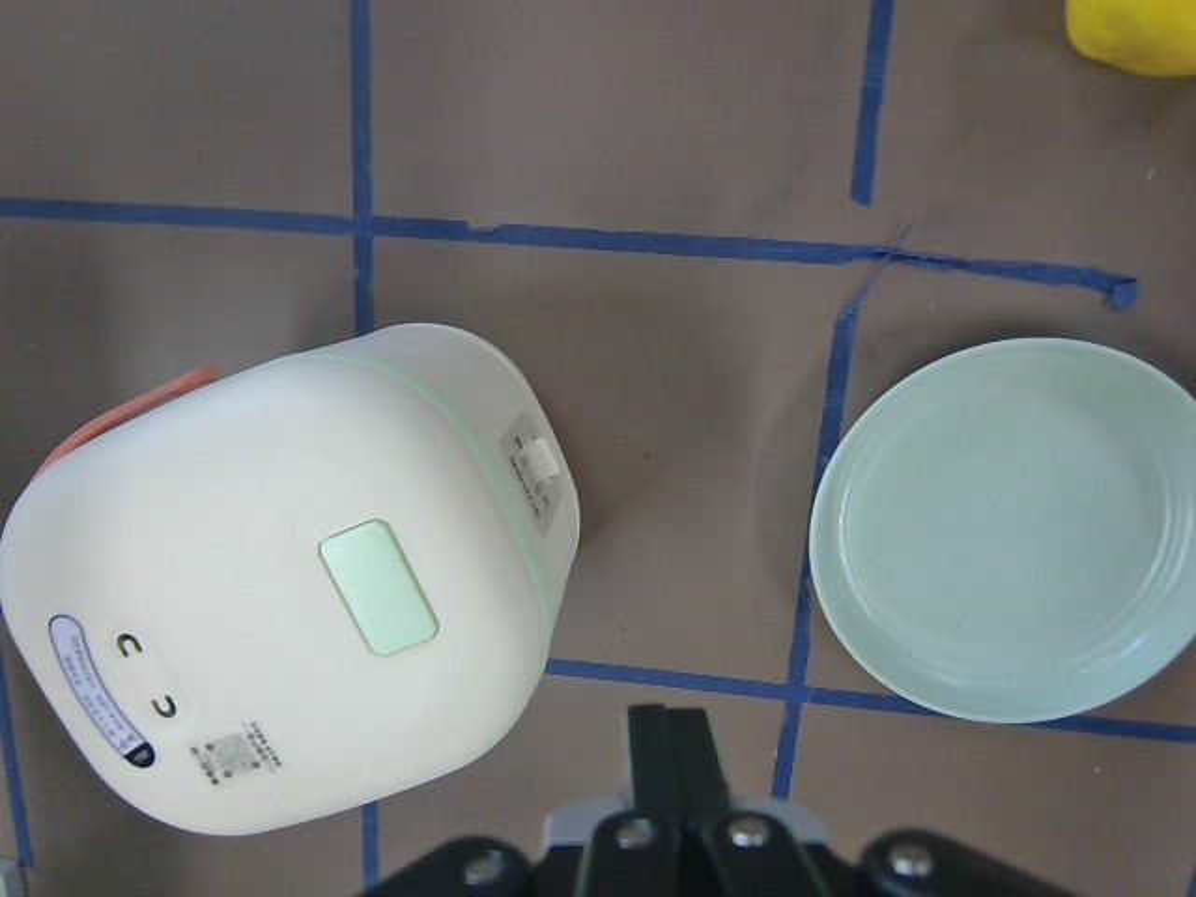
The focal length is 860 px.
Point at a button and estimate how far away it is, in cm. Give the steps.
Position in the image: (363, 559)
Edge pixels: (349, 529), (409, 648)
Size in the image = √((409 − 349)² + (648 − 529)²) = 133 px
Real size ≈ 4.4 cm
Depth = focal length × real size / size in the image = 860 × 4.4 / 133 = 28.5 cm
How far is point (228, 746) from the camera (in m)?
0.304
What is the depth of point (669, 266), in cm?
42.7
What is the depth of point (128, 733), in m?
0.305
